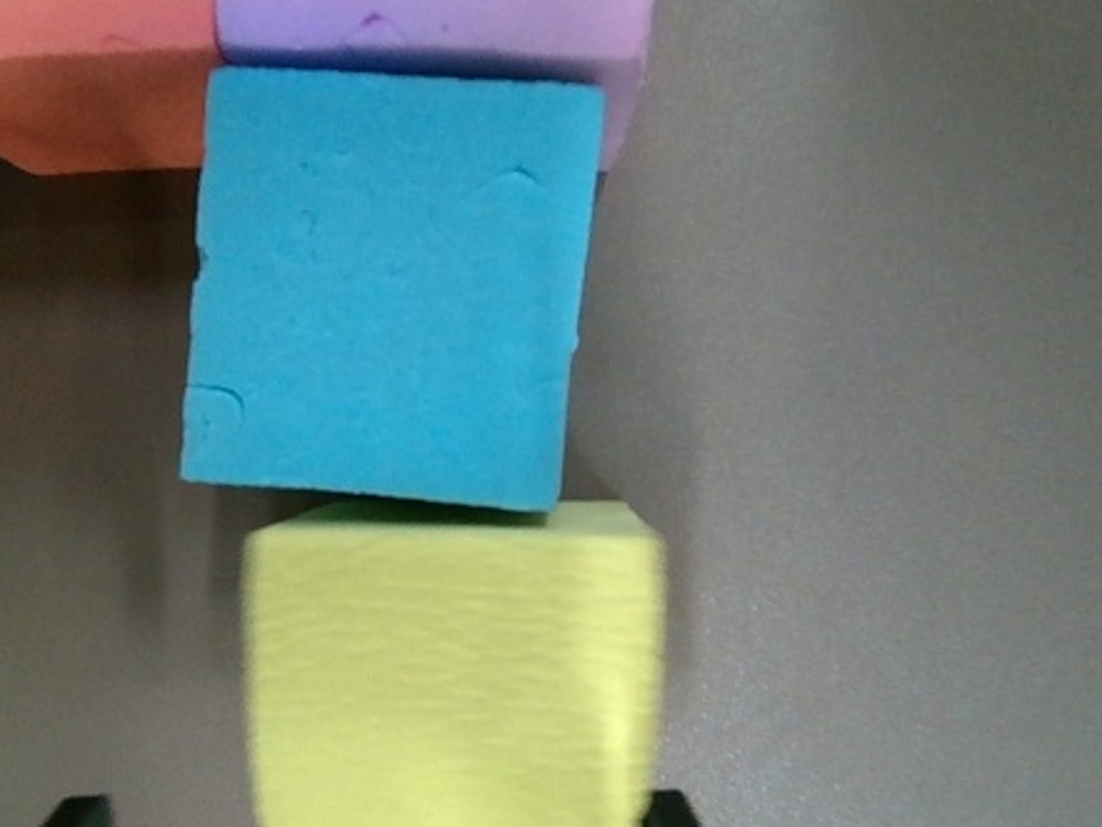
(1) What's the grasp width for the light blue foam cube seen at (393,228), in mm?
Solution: 55mm, roughly.
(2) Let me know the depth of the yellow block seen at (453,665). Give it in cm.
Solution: 13.6cm, roughly.
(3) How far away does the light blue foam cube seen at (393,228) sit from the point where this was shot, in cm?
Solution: I'd say 14.0cm.
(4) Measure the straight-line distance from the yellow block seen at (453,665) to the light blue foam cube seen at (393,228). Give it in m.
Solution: Best guess: 0.063m.
